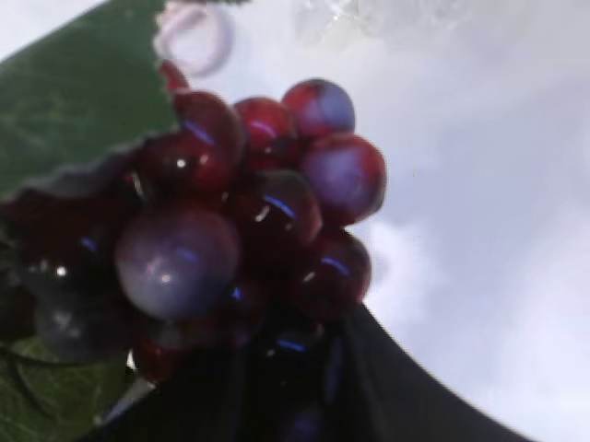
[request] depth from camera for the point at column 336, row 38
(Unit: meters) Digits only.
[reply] 0.208
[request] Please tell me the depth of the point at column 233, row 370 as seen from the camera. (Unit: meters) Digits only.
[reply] 0.079
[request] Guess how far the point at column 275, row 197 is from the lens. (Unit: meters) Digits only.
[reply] 0.095
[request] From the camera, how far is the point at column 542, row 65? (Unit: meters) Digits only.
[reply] 0.203
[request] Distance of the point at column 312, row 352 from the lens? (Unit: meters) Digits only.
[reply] 0.102
